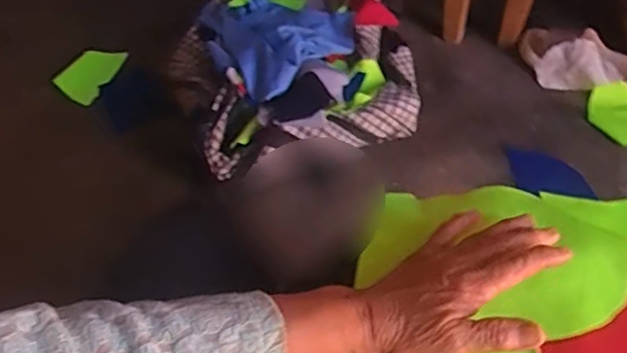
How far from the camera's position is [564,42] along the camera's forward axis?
42.52 inches

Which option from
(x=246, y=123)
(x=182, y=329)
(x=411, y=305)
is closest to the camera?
(x=182, y=329)

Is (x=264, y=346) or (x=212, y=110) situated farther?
(x=212, y=110)

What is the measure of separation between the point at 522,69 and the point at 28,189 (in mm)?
1143

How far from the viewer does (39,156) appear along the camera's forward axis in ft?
4.509

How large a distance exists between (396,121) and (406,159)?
71 mm

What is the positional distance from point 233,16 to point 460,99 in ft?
1.527

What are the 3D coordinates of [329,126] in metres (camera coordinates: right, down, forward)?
(0.027, -0.086, 1.019)

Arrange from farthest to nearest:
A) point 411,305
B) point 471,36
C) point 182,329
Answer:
1. point 471,36
2. point 411,305
3. point 182,329

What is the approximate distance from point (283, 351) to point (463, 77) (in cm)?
85.3

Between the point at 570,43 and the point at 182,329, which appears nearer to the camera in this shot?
the point at 182,329

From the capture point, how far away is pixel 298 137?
1016 millimetres

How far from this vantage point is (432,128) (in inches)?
42.24

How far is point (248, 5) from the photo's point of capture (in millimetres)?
1170

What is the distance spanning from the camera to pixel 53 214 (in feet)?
4.771

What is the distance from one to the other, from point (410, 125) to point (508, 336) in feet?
2.279

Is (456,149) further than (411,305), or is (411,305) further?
(456,149)

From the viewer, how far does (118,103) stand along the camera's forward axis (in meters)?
1.176

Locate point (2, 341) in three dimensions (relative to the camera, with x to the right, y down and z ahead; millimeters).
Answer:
(-158, 83, 316)

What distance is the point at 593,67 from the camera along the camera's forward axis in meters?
1.078

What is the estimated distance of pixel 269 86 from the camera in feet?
3.271

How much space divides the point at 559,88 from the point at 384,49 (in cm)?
33.5

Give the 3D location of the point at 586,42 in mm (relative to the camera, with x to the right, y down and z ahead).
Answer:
(500, -245, 1079)
